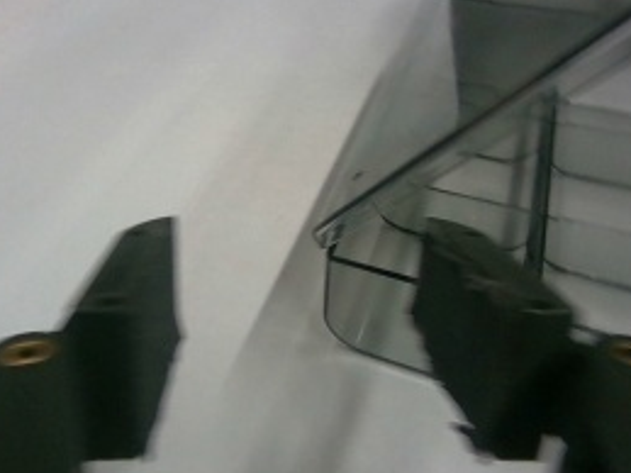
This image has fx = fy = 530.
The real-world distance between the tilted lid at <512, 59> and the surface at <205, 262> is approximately 18.6 cm.
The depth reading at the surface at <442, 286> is 9.2 cm.
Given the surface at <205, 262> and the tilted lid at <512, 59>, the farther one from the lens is the tilted lid at <512, 59>.
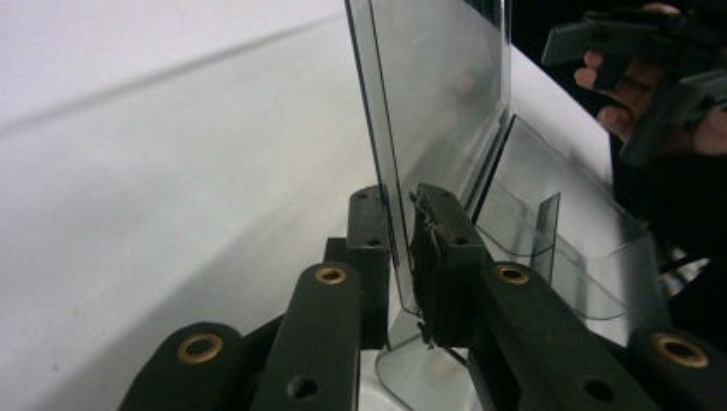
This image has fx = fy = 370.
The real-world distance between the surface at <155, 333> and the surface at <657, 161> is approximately 39.3 cm.
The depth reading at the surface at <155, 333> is 11.6 cm.
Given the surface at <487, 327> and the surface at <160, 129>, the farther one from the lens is the surface at <160, 129>.
